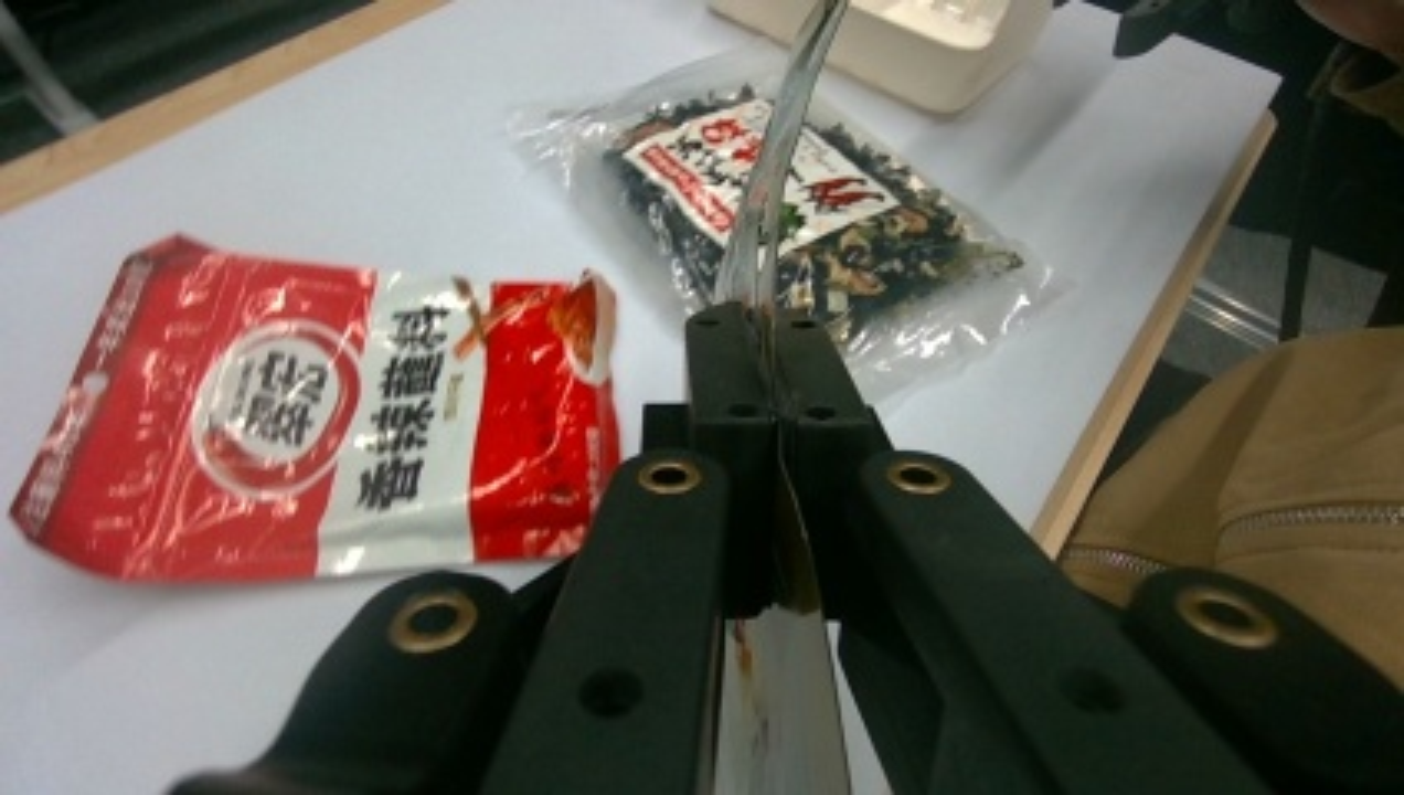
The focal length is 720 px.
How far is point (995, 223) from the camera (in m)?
0.41
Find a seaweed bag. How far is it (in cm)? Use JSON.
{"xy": [918, 286], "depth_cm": 35.5}
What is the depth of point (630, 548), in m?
0.07
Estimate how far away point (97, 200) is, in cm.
38.7
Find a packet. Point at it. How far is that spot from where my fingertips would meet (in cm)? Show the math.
Where the fingertips would meet: at (733, 367), depth ≈ 10.8 cm
Packet: at (329, 422), depth ≈ 30.6 cm
Ahead = object depth − fingertip depth = 30.6 − 10.8 = 19.8 cm
Right of the fingertips ≈ -16.4 cm
Down from the fingertips ≈ 1.5 cm
Total distance = √(ahead² + right² + down²) = √(19.8² + (-16.4)² + 1.5²) = 25.8 cm
